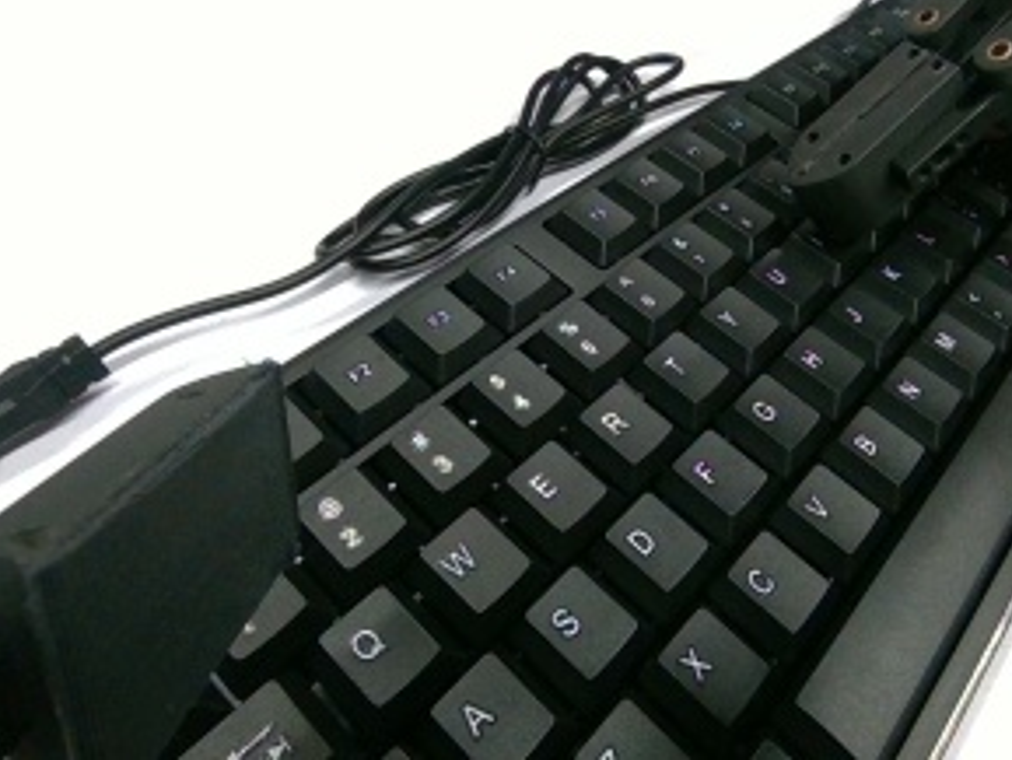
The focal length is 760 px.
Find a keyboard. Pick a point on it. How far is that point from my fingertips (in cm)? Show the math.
Where the fingertips would meet: at (660, 390), depth ≈ 11.4 cm
Keyboard: at (670, 436), depth ≈ 14.4 cm
Ahead = object depth − fingertip depth = 14.4 − 11.4 = 3.0 cm
Right of the fingertips ≈ 0.5 cm
Down from the fingertips ≈ 1.1 cm
Total distance = √(ahead² + right² + down²) = √(3.0² + 0.5² + 1.1²) = 3.2 cm
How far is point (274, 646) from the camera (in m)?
0.111
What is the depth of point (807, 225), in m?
0.186
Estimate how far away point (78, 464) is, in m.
0.066
